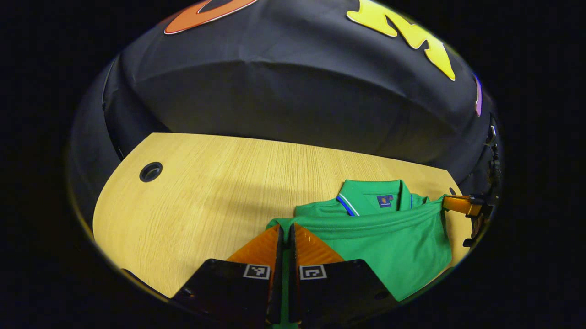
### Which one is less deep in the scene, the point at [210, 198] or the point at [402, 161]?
point at [210, 198]

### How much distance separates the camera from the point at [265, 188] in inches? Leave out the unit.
8.1

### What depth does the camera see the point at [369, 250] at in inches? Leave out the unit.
5.6

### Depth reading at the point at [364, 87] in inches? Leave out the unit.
7.7

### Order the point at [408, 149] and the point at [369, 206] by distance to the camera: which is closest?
point at [369, 206]

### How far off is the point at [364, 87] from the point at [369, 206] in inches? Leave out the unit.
9.0

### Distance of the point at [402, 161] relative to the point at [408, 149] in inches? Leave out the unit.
2.0

